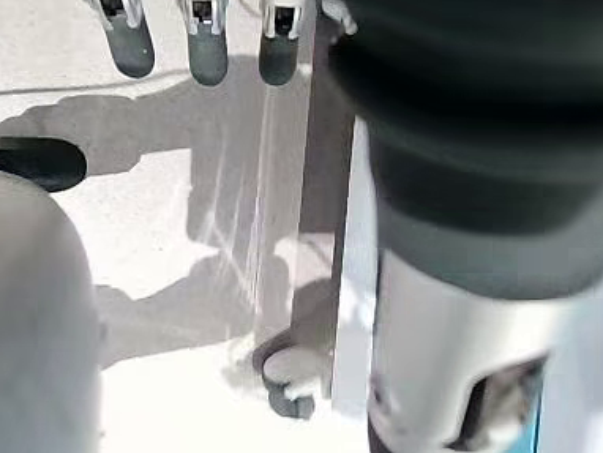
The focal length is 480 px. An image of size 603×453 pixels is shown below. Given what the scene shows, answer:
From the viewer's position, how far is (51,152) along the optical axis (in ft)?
2.022

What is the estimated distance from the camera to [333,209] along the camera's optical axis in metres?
0.813

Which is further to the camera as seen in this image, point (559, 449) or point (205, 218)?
point (205, 218)

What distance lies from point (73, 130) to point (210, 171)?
8.39 inches

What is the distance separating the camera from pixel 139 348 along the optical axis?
2.404 ft

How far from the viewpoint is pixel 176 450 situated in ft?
2.559

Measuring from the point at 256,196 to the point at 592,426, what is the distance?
51.9cm

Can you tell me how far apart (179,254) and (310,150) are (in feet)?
0.906

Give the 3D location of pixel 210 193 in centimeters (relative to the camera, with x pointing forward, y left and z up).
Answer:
(75.4, 14.5, 5.4)

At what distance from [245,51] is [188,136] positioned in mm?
166

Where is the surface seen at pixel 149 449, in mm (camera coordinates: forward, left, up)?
(758, 244, -353)

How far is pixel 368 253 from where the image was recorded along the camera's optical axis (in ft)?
2.107

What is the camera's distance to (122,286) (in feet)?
2.325

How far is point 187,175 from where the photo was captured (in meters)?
0.733

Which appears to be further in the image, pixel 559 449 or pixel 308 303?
pixel 308 303

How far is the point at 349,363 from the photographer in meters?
0.672

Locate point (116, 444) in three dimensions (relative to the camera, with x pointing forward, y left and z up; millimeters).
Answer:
(733, 289, -338)

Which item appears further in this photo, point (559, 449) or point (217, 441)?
point (217, 441)

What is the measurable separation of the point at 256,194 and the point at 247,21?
10.82 inches

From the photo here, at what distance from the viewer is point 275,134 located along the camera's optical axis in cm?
79.0

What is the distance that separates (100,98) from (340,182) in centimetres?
39.1
